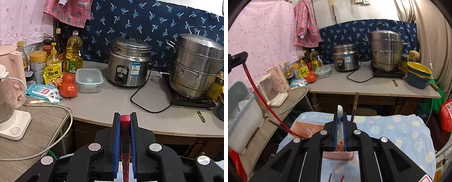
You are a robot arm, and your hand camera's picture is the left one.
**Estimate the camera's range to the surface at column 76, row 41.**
850 mm

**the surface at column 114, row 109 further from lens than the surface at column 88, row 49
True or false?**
false

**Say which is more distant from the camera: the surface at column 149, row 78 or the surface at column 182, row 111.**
the surface at column 149, row 78

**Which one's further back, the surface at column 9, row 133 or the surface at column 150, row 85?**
the surface at column 150, row 85

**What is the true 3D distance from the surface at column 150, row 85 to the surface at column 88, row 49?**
549 mm

